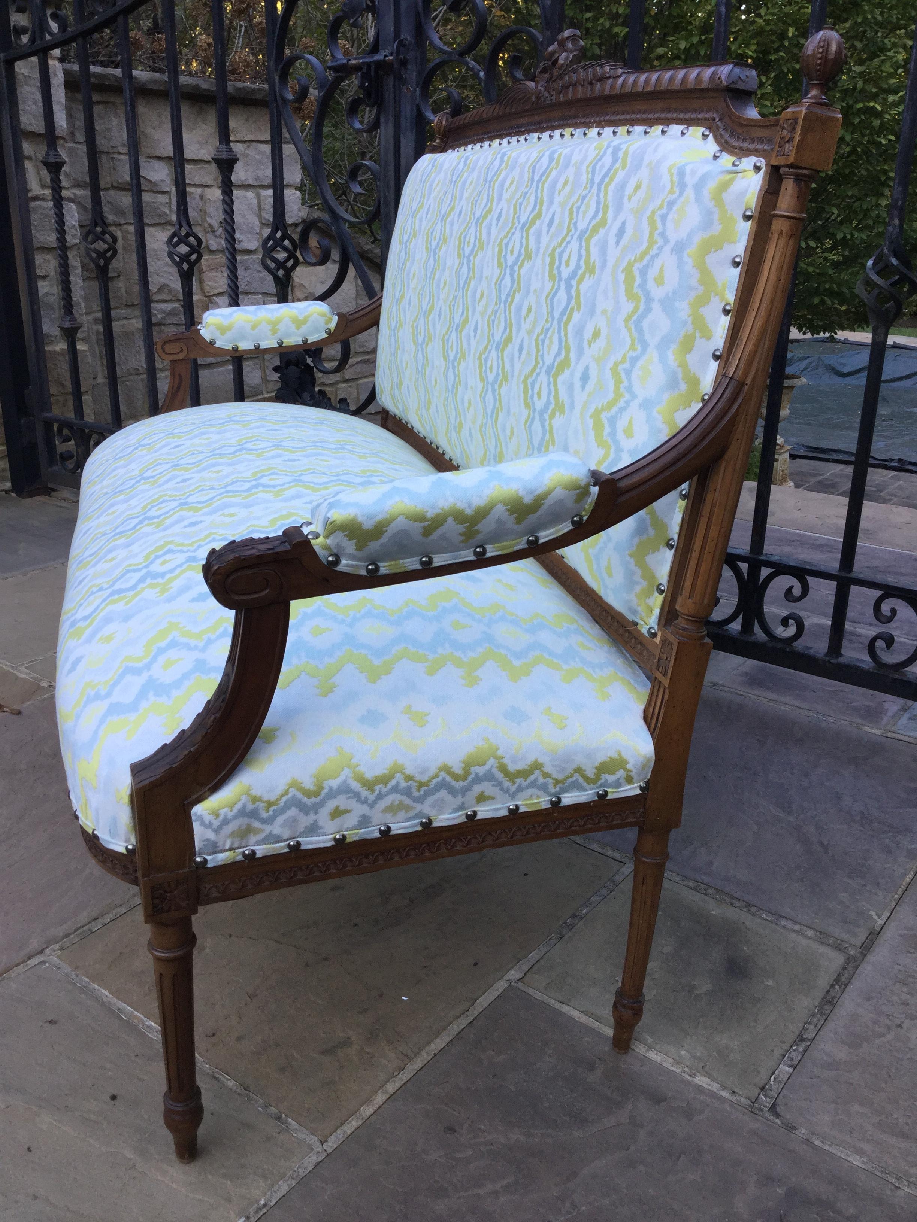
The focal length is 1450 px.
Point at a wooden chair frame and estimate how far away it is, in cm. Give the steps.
Pixel: (623, 491)
Edge pixels: (169, 1124), (828, 29)
Apparent size = √((828 − 169)² + (1124 − 29)²) = 1278 px
True size ≈ 121.4 cm
Depth = focal length × true size ÷ apparent size = 1450 × 121.4 ÷ 1278 = 137.7 cm
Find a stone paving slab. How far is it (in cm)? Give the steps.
Pixel: (351, 968)
Edge pixels: (141, 1012), (615, 870)
Apparent size = √((615 − 141)² + (1012 − 870)²) = 495 px
True size ≈ 60.1 cm
Depth = focal length × true size ÷ apparent size = 1450 × 60.1 ÷ 495 = 176.1 cm
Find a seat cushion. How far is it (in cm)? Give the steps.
Pixel: (346, 657)
Edge pixels: (72, 560), (649, 770)
Apparent size = √((649 − 72)² + (770 − 560)²) = 614 px
True size ≈ 60.9 cm
Depth = focal length × true size ÷ apparent size = 1450 × 60.9 ÷ 614 = 143.8 cm
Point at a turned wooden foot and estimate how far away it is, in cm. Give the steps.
Pixel: (179, 1031)
Edge pixels: (171, 924), (186, 1161)
Apparent size = √((186 − 171)² + (1161 − 924)²) = 237 px
True size ≈ 23.0 cm
Depth = focal length × true size ÷ apparent size = 1450 × 23.0 ÷ 237 = 140.7 cm
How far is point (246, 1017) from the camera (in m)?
1.660
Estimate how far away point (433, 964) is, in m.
1.755
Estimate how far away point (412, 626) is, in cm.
146.4
